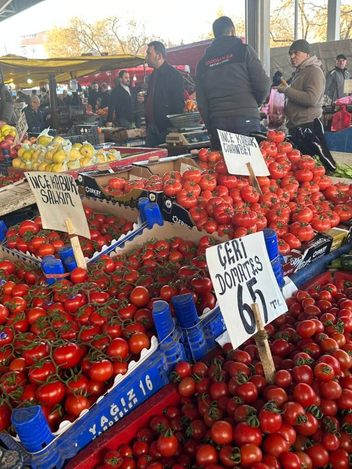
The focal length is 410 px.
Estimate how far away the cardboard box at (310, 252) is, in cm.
250.4
